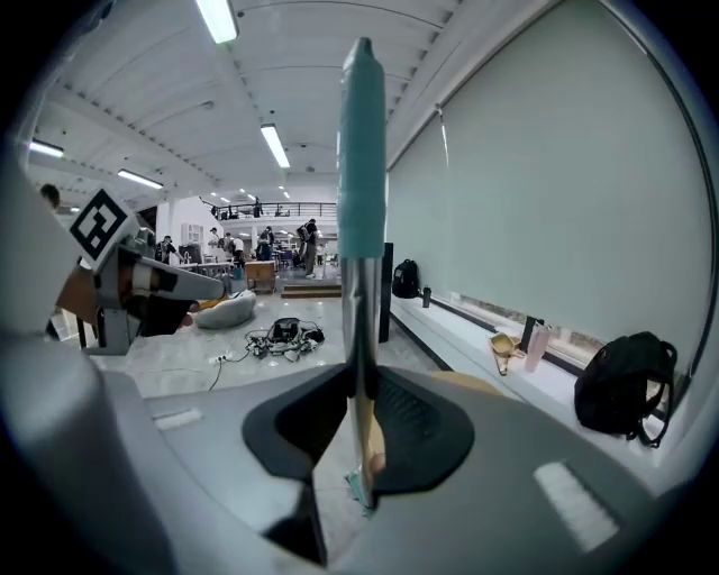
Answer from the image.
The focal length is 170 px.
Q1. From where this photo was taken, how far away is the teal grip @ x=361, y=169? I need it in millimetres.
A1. The range from the camera to the teal grip @ x=361, y=169 is 78 mm.

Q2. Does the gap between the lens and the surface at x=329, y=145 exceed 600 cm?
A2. no

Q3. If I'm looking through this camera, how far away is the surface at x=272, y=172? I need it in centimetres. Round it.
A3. The surface at x=272, y=172 appears at a camera distance of 322 cm.

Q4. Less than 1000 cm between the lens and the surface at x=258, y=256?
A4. yes

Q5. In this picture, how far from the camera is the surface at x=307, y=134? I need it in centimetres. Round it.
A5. The surface at x=307, y=134 sits 208 cm from the camera.

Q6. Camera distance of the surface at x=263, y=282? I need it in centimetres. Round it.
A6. In this image, the depth of the surface at x=263, y=282 is roughly 369 cm.

